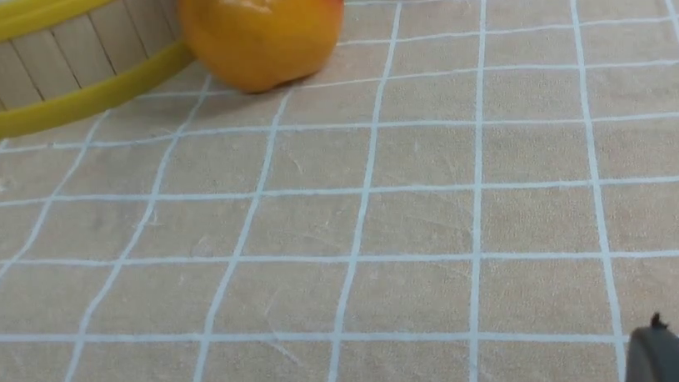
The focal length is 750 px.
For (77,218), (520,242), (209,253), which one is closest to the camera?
(520,242)

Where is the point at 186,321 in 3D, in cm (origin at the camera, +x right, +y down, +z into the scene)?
(-5.7, 4.9, 28.8)

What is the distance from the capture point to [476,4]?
1.350 ft

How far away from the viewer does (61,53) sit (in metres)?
0.380

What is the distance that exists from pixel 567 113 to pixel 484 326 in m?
0.119

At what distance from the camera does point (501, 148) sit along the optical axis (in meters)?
0.320

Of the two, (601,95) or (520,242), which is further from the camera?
(601,95)

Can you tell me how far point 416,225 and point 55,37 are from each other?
200 millimetres

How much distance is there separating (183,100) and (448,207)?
16.4 cm

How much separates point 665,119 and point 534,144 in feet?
0.184

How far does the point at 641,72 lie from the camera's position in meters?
0.337

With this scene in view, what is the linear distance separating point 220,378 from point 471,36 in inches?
8.55

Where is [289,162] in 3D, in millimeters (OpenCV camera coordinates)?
(-22, -13, 343)

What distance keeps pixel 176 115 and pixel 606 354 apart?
0.241 m

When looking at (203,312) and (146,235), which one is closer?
(203,312)

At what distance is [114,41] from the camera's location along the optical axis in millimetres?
389

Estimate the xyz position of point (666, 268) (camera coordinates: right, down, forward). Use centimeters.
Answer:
(11.5, 2.7, 25.8)

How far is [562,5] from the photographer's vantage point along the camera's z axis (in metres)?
0.390

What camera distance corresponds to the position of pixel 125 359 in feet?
0.922

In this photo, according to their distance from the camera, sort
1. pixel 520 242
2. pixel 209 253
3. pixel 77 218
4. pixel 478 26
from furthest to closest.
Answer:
pixel 478 26 > pixel 77 218 > pixel 209 253 > pixel 520 242

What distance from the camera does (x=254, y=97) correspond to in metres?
0.384

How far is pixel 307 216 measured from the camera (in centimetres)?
31.6
